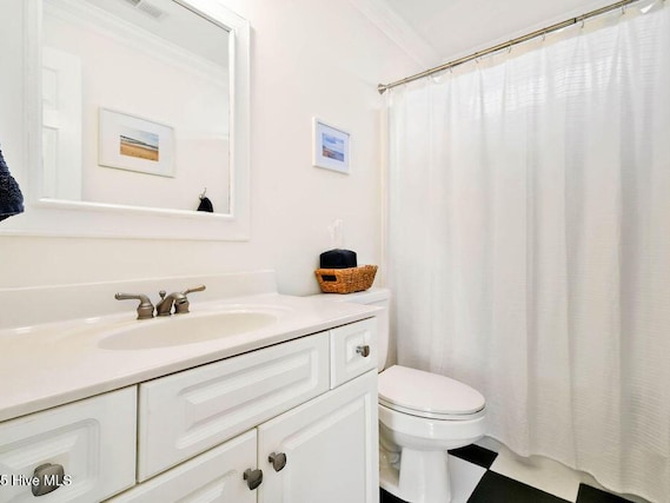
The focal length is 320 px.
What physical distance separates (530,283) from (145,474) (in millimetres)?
1464

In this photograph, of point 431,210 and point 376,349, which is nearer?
point 376,349

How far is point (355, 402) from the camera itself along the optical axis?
917mm

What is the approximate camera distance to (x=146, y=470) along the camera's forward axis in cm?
51

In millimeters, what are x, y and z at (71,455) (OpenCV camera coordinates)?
(-360, 278, 443)

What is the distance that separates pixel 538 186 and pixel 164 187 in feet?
4.87

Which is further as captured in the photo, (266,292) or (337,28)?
(337,28)

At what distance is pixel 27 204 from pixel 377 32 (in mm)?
1858

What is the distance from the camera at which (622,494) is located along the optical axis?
4.02 feet

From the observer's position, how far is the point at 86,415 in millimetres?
449

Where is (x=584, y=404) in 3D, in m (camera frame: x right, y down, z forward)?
(1.01, 0.62, 1.28)

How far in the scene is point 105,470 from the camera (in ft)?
1.53

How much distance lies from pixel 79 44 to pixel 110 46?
3.0 inches

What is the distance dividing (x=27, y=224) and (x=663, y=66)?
2.03 meters

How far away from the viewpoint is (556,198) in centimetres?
133

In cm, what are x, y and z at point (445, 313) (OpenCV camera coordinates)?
(57, 32, 163)

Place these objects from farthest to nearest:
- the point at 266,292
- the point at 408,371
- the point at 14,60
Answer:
the point at 408,371, the point at 266,292, the point at 14,60

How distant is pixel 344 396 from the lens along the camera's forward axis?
0.88 metres

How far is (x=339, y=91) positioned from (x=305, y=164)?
1.58 feet

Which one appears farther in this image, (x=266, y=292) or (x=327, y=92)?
(x=327, y=92)

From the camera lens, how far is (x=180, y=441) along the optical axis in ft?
1.81

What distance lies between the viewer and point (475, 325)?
5.06 ft

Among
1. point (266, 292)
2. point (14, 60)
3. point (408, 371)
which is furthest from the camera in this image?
point (408, 371)
